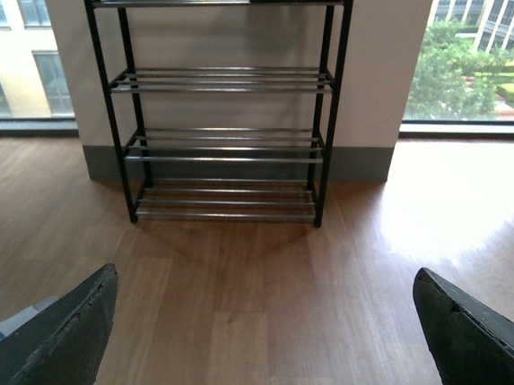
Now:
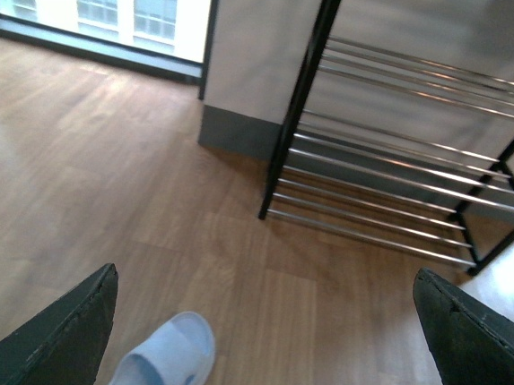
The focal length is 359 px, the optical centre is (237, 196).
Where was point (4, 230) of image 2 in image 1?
hidden
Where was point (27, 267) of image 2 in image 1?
hidden
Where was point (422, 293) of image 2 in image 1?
on the gripper
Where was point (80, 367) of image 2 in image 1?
on the gripper
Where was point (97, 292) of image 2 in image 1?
on the gripper
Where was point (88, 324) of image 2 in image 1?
on the gripper
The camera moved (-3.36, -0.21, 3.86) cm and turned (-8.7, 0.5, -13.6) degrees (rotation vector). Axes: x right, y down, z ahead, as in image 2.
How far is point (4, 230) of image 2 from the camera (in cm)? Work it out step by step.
Match in image 1: hidden, so can't triangulate
Depth ≈ 68.5 cm
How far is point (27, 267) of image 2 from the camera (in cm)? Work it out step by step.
Match in image 1: hidden, so can't triangulate
Depth ≈ 63.6 cm
